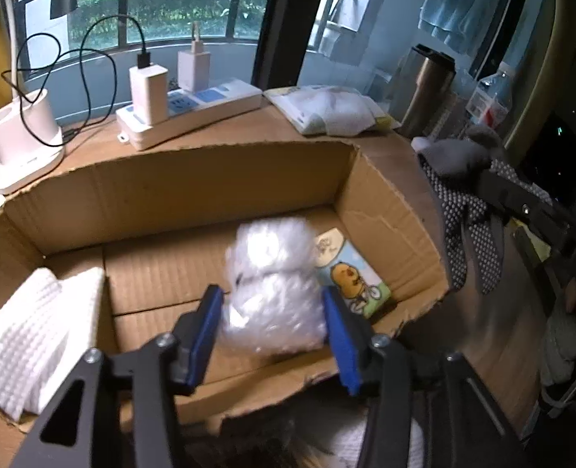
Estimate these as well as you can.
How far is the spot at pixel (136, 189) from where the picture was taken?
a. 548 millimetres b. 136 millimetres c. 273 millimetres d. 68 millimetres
b
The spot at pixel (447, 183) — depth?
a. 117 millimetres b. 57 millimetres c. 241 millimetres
a
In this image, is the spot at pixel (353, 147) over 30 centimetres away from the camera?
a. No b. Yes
a
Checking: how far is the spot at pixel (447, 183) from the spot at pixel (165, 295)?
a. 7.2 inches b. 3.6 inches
a
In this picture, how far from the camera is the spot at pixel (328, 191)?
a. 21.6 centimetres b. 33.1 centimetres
a
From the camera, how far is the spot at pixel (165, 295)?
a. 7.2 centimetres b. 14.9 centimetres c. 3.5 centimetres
b
